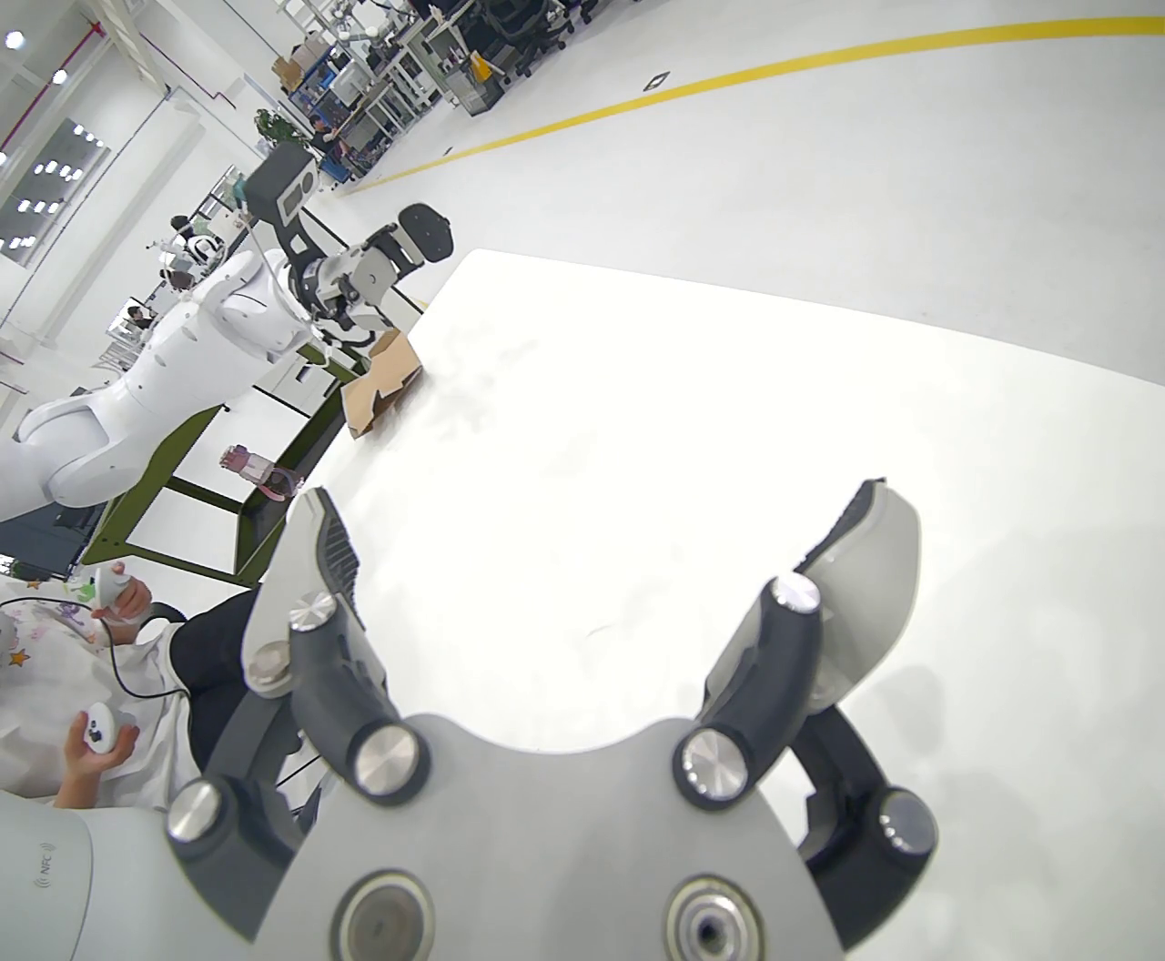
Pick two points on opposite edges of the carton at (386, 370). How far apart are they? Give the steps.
Real size ≈ 16.4 cm
Opposite edges: (347, 423), (408, 342)
Size in the image = √((408 − 347)² + (423 − 342)²) = 101 px
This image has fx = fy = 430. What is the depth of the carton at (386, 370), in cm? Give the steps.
Distance = focal length × real size / size in the image = 430 × 16.4 / 101 = 69.8 cm
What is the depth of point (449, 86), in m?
3.730
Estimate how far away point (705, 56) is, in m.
2.016
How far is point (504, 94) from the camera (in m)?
3.727
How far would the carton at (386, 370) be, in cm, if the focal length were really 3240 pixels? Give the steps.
Distance = focal length × real size / size in the image = 3240 × 16.4 / 101 = 526.1 cm
